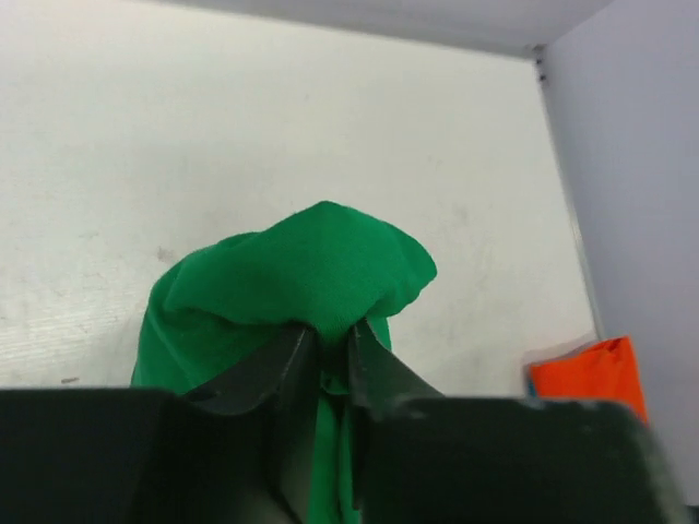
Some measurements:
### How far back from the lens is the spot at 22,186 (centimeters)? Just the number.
36.0

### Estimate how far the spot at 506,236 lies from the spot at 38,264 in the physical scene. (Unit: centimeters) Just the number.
56.6

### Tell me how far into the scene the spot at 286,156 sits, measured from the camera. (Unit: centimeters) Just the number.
48.3

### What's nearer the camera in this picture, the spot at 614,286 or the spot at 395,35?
spot at 395,35

